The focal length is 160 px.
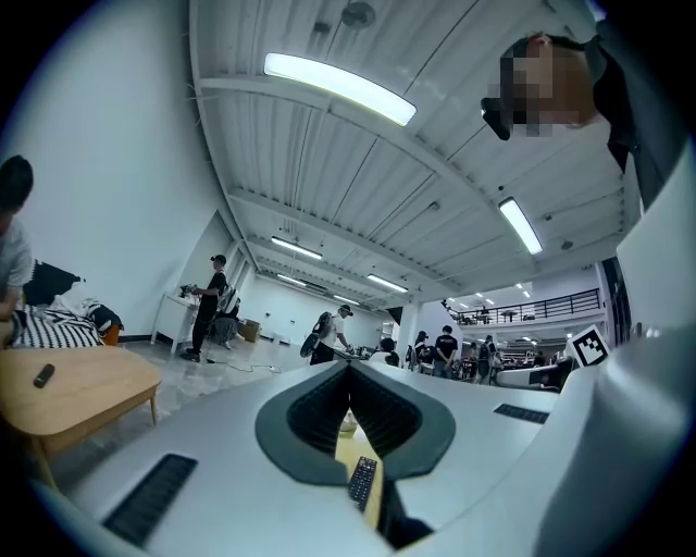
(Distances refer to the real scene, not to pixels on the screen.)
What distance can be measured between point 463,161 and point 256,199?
3.07 m

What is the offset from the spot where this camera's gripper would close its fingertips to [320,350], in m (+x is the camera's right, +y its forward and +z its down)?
(-0.421, 2.429, 1.068)

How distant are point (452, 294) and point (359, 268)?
8.618ft

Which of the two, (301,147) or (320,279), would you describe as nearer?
(301,147)

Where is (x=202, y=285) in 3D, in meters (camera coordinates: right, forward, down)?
(-3.099, 2.919, 0.082)

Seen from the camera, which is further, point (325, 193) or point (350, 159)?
point (325, 193)

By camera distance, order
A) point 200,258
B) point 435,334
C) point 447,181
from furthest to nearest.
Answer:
point 435,334 > point 200,258 > point 447,181

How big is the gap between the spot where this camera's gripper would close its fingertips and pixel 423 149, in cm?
182.0

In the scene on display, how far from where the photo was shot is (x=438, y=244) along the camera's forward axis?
8.863 ft

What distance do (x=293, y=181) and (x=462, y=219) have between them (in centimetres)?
254.2

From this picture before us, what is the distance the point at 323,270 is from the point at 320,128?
3.55 meters

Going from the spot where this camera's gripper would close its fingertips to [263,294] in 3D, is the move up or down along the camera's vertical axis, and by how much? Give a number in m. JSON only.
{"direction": "down", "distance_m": 0.328}

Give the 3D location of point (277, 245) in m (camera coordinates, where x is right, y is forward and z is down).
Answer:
(-1.861, 4.276, -1.002)

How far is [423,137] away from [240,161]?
8.059 feet

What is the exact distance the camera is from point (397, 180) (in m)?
1.79

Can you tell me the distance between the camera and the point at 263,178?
2.20m

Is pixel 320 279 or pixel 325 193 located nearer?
pixel 325 193

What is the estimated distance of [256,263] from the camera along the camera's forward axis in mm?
4720

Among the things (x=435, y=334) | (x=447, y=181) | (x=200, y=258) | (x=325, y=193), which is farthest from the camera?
(x=435, y=334)

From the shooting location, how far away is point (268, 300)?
15.436ft

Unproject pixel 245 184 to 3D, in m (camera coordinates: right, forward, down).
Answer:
(-1.740, 2.351, -1.690)

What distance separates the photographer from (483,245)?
7.597ft

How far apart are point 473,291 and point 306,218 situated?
4179 mm

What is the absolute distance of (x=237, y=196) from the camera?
2.40 meters

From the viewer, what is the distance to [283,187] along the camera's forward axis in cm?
232.4

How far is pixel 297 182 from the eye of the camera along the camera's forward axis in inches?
85.65

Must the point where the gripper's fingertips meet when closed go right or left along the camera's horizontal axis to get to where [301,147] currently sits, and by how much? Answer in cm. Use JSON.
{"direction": "left", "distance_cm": 53.5}
